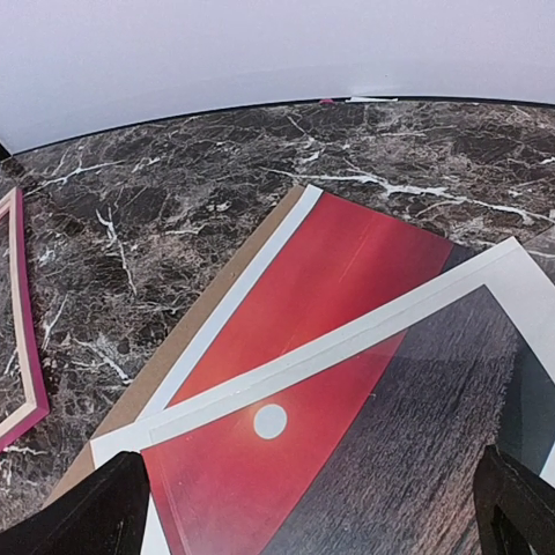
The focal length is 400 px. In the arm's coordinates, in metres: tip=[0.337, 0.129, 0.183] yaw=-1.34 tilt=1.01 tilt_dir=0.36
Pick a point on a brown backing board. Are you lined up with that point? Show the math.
Brown backing board: at (137, 396)
Where the gripper would land, going straight down: (363, 490)
Gap right in the image ~ -0.190 m
Gap up in the image ~ 0.071 m
Image right, in the arm's axes = (cos(yaw), sin(yaw)) = (cos(-1.34), sin(-1.34)) = (0.229, -0.973)
Image up, in the arm's axes = (-sin(yaw), cos(yaw)) = (0.973, 0.229)
Move = gap right * image right + gap up * image up = -0.190 * (0.229, -0.973) + 0.071 * (0.973, 0.229) = (0.026, 0.201) m
Goal = tip + move = (0.337, 0.129) + (0.026, 0.201) = (0.363, 0.330) m
Distance to move = sqrt(0.026**2 + 0.201**2) = 0.203 m
Lined up (within 0.02 m)? 0.203 >= 0.02, so no
